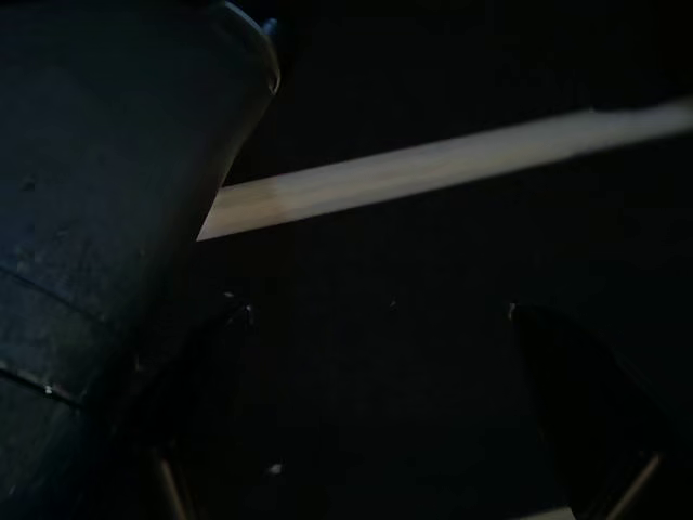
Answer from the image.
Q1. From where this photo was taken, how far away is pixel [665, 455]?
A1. 63 millimeters.

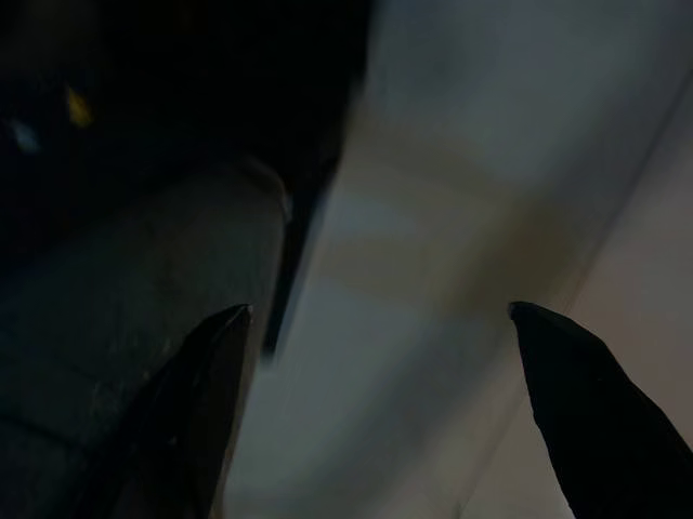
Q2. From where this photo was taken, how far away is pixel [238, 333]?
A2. 100 millimeters.

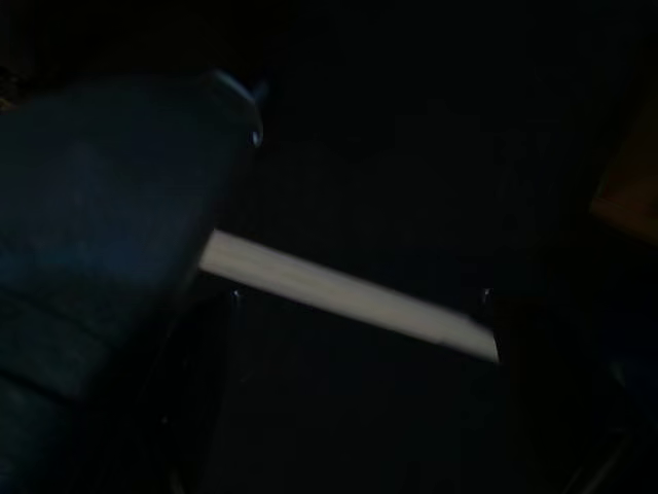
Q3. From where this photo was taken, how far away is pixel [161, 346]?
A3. 80 millimeters.

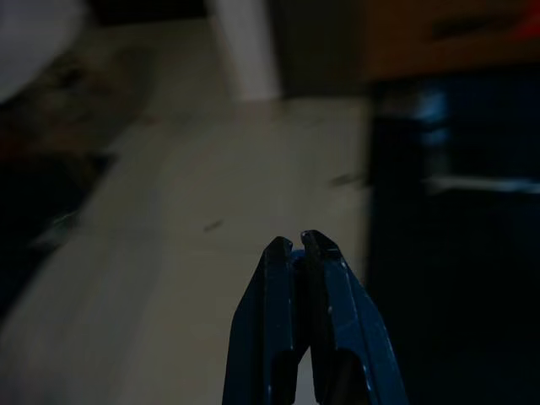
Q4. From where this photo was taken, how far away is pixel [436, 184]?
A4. 939 millimeters.

